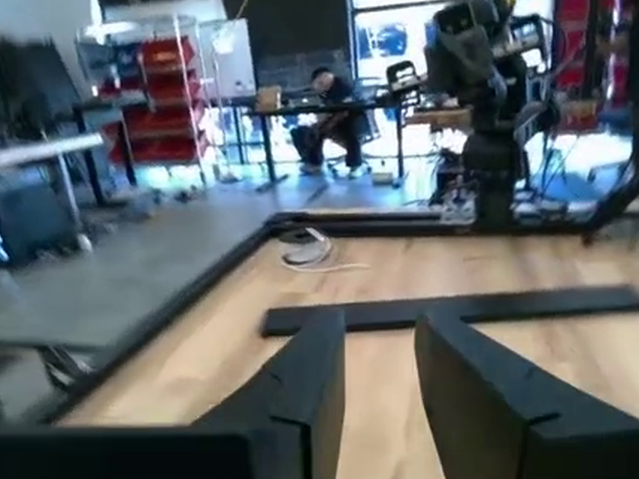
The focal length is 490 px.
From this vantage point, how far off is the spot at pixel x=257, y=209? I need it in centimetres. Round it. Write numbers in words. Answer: four hundred five centimetres
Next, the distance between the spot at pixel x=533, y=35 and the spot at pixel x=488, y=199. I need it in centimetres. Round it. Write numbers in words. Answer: twenty-four centimetres
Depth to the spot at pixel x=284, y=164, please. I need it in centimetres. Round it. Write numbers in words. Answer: four hundred forty centimetres
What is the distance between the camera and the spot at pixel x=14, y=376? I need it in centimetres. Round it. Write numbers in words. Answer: one hundred ninety-eight centimetres
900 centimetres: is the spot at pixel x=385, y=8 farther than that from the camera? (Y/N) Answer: N
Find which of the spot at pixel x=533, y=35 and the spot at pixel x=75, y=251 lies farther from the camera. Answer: the spot at pixel x=75, y=251
